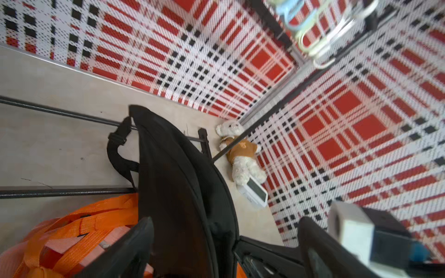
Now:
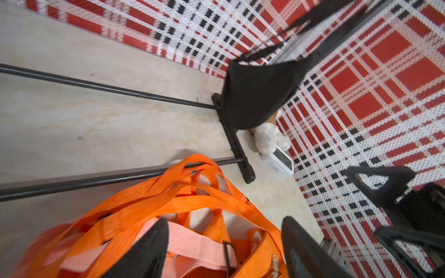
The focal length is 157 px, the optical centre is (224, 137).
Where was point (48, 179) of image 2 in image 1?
[53, 186]
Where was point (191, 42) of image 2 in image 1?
[186, 87]
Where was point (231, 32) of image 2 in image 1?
[219, 81]
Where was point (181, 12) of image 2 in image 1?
[178, 67]
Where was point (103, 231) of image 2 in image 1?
[81, 227]
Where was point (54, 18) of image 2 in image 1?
[84, 70]
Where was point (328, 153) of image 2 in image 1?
[300, 189]
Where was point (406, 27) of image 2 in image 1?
[357, 89]
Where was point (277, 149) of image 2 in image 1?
[251, 181]
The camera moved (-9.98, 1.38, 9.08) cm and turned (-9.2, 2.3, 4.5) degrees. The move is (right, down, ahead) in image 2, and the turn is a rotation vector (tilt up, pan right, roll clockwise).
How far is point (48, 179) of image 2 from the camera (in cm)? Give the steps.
In image 1: (53, 186)
Lens distortion: small
Corrected for the turn = (53, 186) rotated by (9.2, -2.3, -4.5) degrees = (50, 174)
Disparity in y = 174 - 179 = -5 px, too small to triangulate
Estimated depth: about 21.3 cm
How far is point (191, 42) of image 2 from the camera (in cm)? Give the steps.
In image 1: (186, 87)
Lens distortion: small, but non-square pixels can throw off triangulation
Estimated depth: about 55.0 cm
